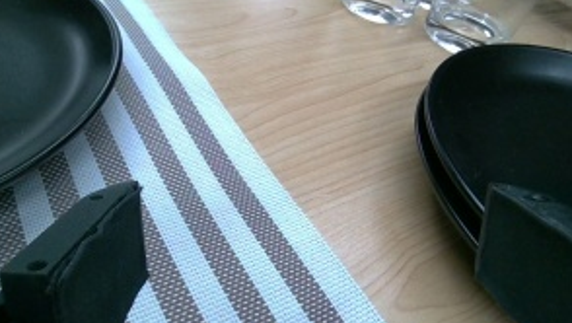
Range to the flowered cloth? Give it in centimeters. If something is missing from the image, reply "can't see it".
can't see it

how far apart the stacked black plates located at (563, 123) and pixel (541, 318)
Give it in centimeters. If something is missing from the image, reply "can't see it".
21

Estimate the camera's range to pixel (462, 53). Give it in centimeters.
24

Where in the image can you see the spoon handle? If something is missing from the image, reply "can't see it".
can't see it

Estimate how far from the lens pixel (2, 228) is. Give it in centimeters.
15

